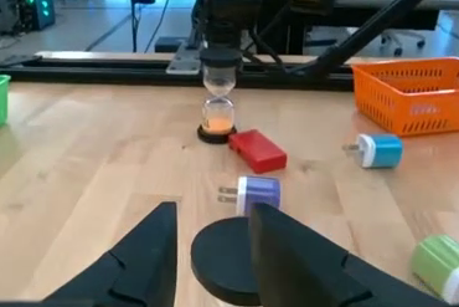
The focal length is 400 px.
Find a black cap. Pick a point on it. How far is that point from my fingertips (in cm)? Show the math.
Where the fingertips would meet: at (211, 216), depth: about 11.0 cm
Black cap: at (216, 56), depth: about 42.3 cm
Ahead = object depth - fingertip depth = 42.3 - 11.0 = 31.3 cm
Right of the fingertips: about 3.4 cm
Down from the fingertips: about -11.3 cm
Distance = sqrt(ahead^2 + right^2 + down^2) = sqrt(31.3^2 + 3.4^2 + (-11.3)^2) = 33.5 cm
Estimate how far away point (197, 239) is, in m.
0.17
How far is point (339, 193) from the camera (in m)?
0.36
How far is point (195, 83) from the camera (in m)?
0.61
